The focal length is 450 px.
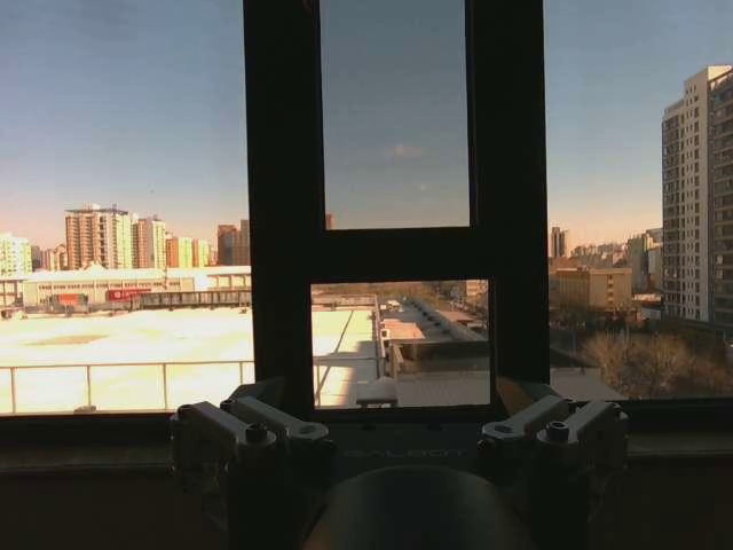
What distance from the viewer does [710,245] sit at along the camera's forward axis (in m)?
1.062

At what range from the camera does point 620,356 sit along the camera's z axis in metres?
1.078

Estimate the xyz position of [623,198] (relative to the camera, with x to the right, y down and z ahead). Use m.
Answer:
(0.597, -0.193, 1.051)

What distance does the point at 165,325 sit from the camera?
1069 mm

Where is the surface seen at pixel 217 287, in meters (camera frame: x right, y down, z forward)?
(-0.356, 0.014, 1.060)

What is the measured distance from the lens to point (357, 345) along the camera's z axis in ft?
3.482

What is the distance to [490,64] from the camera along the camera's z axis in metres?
1.014

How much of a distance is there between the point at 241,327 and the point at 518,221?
68.9cm

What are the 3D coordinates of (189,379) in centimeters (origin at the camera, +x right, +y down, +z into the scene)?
(-42.6, 23.5, 107.2)

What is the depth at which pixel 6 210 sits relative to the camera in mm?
1030

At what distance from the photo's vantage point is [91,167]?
1.029m

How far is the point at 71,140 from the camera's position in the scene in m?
1.021

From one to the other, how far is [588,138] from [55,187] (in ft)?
4.047

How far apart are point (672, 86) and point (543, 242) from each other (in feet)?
1.526

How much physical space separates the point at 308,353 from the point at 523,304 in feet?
1.677

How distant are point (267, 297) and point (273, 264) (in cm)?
7.8

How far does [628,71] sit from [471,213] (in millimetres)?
482

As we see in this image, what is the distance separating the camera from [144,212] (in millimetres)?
1044
